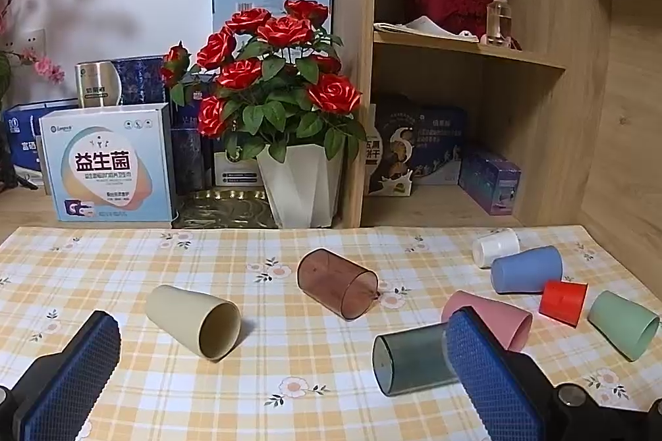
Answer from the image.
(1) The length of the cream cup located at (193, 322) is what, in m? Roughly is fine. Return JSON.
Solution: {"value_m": 0.12}
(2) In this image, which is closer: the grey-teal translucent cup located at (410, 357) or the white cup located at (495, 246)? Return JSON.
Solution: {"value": "grey-teal translucent cup"}
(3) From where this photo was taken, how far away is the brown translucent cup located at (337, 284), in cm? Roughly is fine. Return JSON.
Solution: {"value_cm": 49}
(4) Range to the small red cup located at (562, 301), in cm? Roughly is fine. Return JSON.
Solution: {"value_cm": 45}
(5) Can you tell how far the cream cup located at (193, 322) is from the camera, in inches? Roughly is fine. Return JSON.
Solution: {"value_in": 16}
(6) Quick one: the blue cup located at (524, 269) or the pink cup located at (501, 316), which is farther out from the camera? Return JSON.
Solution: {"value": "blue cup"}
